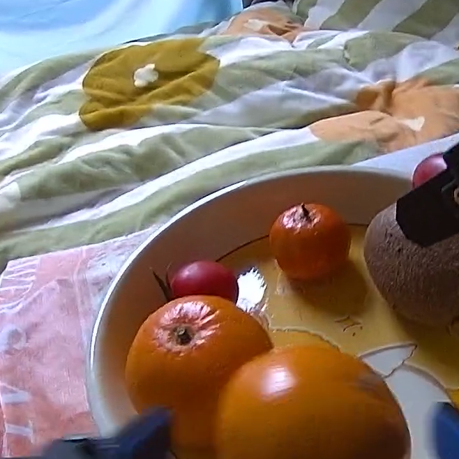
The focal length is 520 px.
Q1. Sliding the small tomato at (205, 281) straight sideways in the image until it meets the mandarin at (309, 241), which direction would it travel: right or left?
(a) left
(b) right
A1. (b)

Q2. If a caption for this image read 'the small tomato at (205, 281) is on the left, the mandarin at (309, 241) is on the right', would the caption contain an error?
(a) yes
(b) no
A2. (b)

